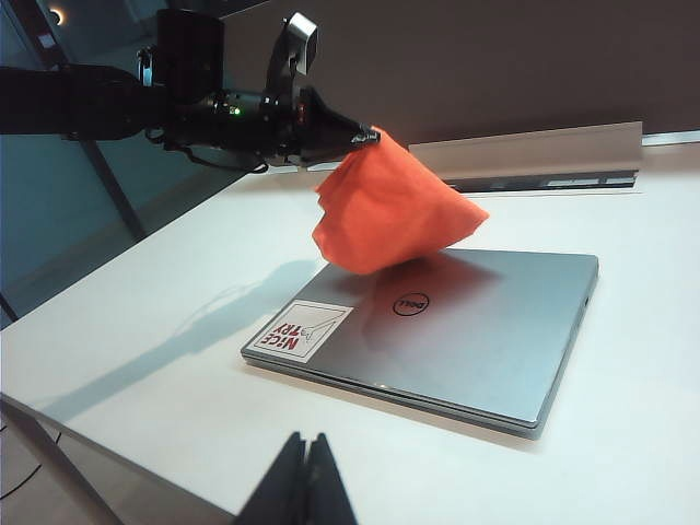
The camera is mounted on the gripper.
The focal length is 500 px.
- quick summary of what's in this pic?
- A black robot arm is holding an orange cloth over a Dell laptop on a white table, with the tips of another gripper at the bottom edge.
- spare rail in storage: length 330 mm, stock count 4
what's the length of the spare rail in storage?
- The spare rail in storage is 330 mm long.
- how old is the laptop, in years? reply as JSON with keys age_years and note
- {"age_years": null, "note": "can't tell the laptop's age from the photo"}
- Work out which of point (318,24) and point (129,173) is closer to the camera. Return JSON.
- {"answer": "point (318,24)"}
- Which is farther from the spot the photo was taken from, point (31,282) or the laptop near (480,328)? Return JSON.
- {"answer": "point (31,282)"}
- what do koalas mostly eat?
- Eucalyptus leaves
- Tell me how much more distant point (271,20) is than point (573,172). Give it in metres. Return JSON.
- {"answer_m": 0.173}
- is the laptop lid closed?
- Yes, the laptop lid is closed.
